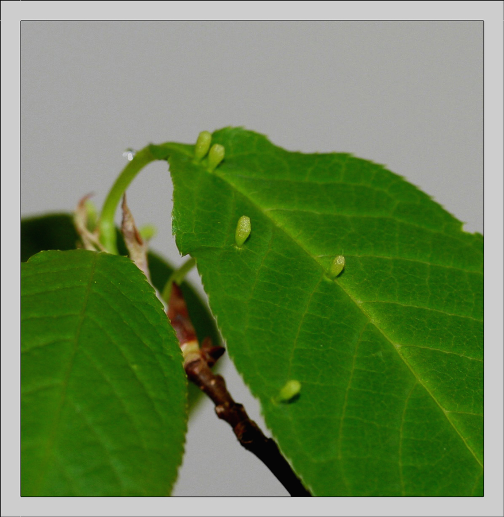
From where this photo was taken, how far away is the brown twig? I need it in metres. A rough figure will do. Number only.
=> 0.10
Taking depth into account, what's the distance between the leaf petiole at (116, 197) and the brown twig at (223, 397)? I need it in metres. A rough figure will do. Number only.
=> 0.03
